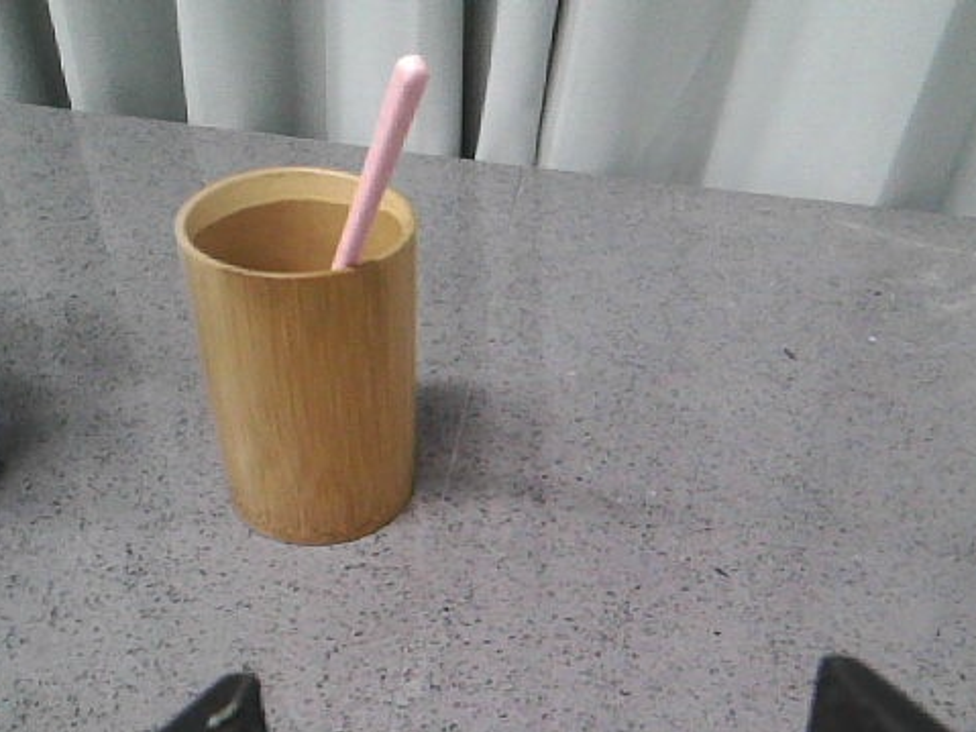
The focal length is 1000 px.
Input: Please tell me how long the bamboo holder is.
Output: approx. 5.7 inches
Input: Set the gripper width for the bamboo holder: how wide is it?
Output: approx. 3.0 inches
